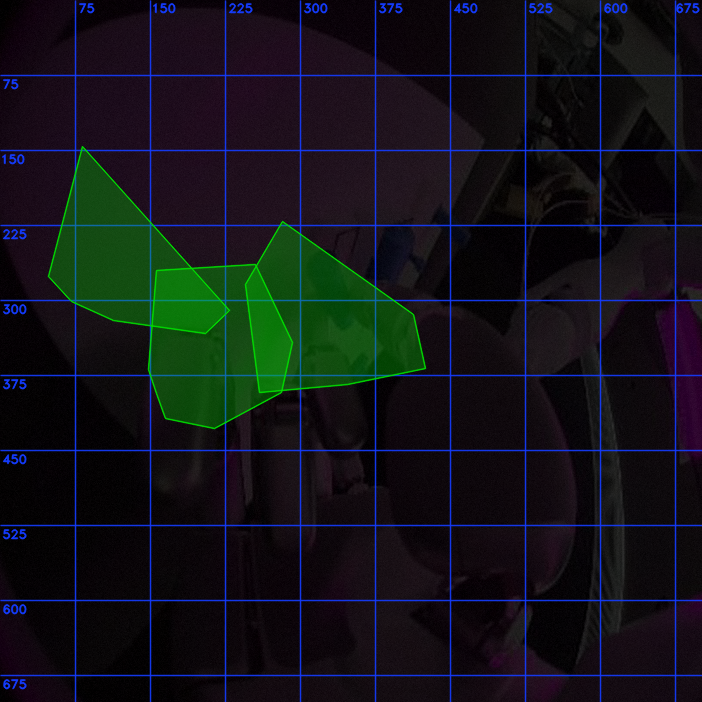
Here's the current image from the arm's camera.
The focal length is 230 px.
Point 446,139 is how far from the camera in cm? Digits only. 15.6
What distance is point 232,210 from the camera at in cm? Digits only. 7.2
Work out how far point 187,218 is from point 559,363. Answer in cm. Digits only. 39.3
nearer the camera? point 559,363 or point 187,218 point 187,218
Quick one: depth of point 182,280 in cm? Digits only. 7.0
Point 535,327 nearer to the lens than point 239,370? Nope
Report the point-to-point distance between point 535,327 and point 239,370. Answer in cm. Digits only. 34.1
